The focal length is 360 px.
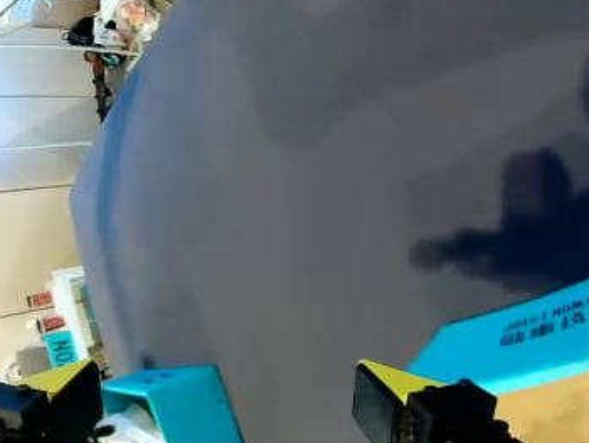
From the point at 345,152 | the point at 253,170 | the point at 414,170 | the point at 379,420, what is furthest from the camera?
the point at 253,170

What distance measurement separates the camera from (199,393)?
536 mm

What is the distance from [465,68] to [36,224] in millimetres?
2449

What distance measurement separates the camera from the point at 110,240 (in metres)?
0.850

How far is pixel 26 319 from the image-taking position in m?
1.755

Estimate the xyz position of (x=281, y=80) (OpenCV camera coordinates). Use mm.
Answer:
(-11, -177, 423)

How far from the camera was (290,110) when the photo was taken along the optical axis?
0.421 meters

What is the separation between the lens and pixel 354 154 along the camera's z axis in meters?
0.374

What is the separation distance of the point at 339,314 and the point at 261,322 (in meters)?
0.136

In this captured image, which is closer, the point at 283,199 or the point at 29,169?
the point at 283,199

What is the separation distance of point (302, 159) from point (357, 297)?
17.1 centimetres

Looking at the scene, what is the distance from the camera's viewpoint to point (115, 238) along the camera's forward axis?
0.821 meters

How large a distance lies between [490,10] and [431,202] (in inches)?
7.76

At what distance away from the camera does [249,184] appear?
0.482m

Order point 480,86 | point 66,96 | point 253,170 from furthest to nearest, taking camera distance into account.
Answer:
1. point 66,96
2. point 253,170
3. point 480,86

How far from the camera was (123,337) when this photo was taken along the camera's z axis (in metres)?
0.868

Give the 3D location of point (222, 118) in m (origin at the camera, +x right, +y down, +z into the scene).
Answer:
(-0.102, -0.152, 0.502)

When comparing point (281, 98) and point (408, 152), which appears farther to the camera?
point (281, 98)

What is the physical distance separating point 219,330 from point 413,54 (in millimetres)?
491

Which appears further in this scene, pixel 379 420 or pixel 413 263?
pixel 413 263

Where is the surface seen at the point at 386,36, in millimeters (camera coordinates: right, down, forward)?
(103, -190, 327)

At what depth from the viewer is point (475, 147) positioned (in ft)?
0.949

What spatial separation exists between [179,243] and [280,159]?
284 mm
